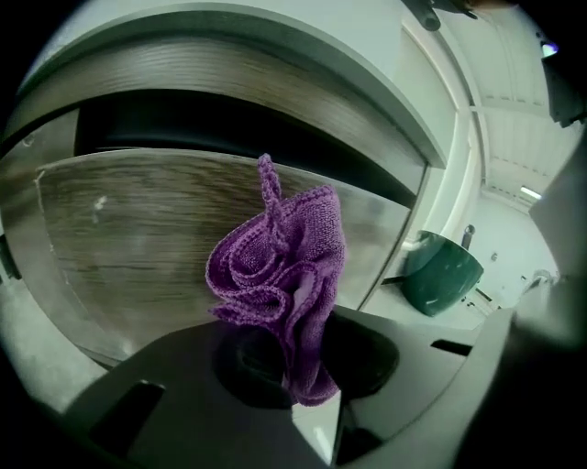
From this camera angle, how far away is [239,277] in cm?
8.2

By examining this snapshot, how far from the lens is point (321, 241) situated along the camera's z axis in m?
0.078

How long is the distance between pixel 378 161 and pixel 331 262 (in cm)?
11.6

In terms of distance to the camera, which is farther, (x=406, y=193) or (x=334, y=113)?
(x=406, y=193)

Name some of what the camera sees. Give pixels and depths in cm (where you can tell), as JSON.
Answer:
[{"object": "purple cloth", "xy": [281, 266], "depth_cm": 8.1}, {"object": "sink cabinet", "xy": [118, 237]}, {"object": "green bin", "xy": [441, 269]}]

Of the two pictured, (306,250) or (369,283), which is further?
(369,283)

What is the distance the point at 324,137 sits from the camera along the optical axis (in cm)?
9.3

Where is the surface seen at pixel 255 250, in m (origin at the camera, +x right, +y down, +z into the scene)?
(-0.026, 0.010, 0.085)

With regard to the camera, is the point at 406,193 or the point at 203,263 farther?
the point at 406,193

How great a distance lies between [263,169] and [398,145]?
14.8 centimetres

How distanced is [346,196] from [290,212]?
0.058 m

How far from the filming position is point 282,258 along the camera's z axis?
8.2 centimetres

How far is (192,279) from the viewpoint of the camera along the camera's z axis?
0.089 meters

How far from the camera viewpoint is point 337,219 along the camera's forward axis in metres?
0.078

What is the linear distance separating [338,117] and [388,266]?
8.67 inches

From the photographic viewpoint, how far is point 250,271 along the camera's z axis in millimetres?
86

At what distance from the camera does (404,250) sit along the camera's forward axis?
46.55 inches

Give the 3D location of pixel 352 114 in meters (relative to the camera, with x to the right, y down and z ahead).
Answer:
(0.046, -0.101, 0.089)
